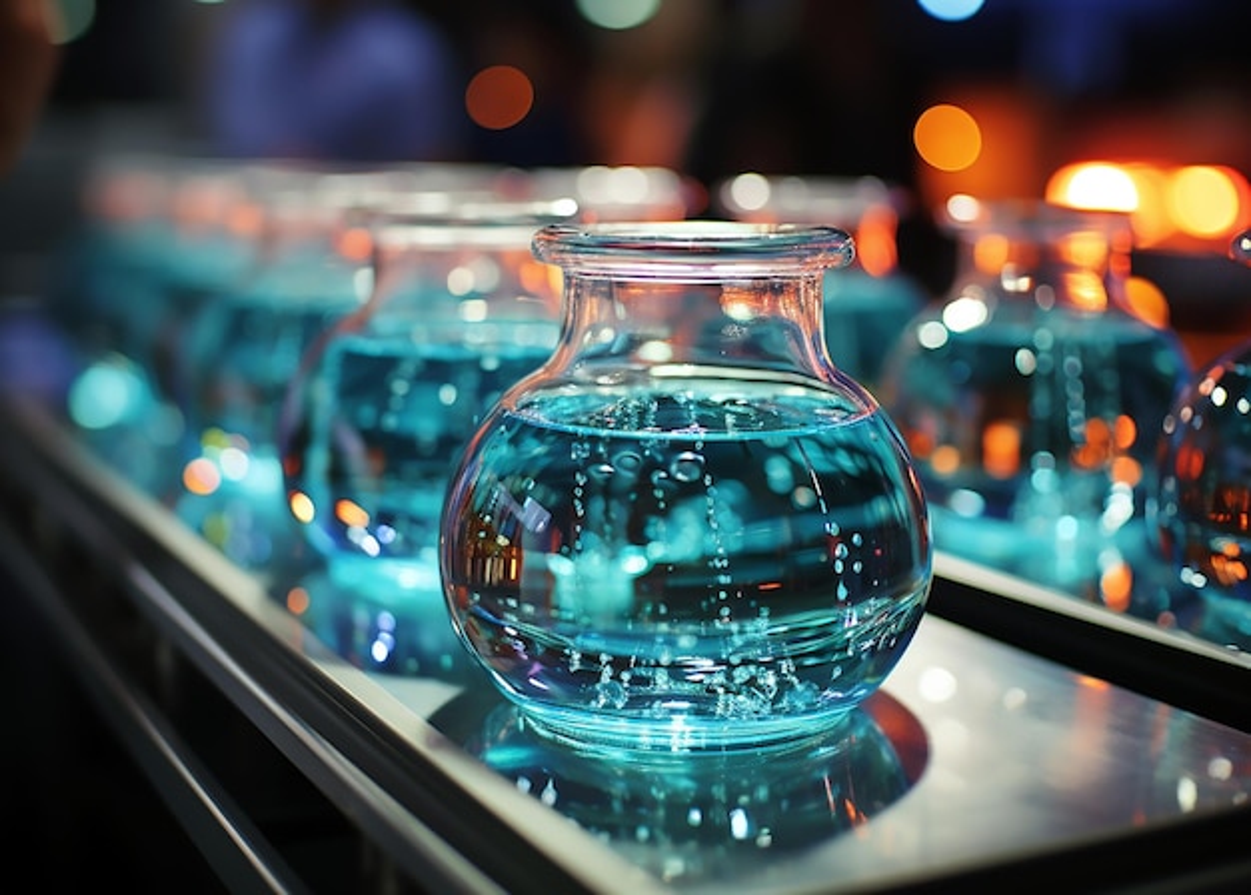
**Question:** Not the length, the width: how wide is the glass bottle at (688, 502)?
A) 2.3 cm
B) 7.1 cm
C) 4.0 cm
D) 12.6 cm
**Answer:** D

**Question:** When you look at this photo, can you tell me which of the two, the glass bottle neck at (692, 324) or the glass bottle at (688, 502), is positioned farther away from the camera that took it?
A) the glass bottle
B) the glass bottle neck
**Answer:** B

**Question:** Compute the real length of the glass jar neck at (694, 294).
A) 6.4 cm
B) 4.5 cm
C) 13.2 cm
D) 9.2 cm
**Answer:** A

